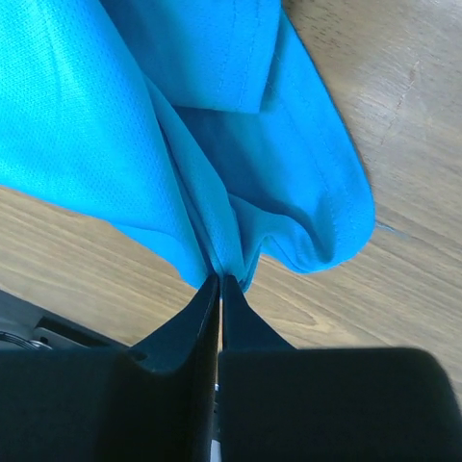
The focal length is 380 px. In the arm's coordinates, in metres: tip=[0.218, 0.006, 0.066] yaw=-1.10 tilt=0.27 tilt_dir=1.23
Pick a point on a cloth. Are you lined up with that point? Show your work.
Cloth: pixel (176, 120)
Where the gripper would land: (242, 211)
Error right in the picture: about -0.019 m
Error up in the picture: about 0.056 m
Picture right, in the arm's axes = (cos(yaw), sin(yaw)) = (cos(-1.10), sin(-1.10)) = (0.454, -0.891)
Picture up, in the arm's axes = (-sin(yaw), cos(yaw)) = (0.891, 0.454)
Move = error right * picture right + error up * picture up = -0.019 * (0.454, -0.891) + 0.056 * (0.891, 0.454) = (0.041, 0.042) m
New position = tip + move = (0.218, 0.006) + (0.041, 0.042) = (0.259, 0.048) m
Distance to move = sqrt(0.041^2 + 0.042^2) = 0.059 m
Lined up (within 0.02 m)? 0.059 >= 0.02, so no
